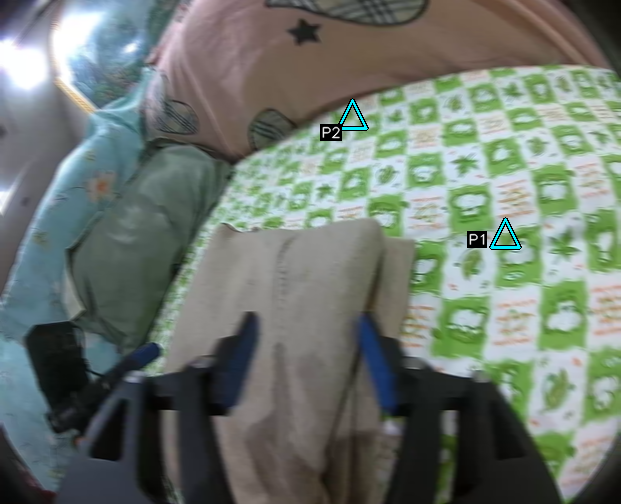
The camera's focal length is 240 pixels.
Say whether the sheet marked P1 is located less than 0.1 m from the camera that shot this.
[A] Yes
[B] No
B
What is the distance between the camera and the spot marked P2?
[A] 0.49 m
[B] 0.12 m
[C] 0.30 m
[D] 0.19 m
C
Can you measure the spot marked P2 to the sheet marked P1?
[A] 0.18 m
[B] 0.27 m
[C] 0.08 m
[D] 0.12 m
B
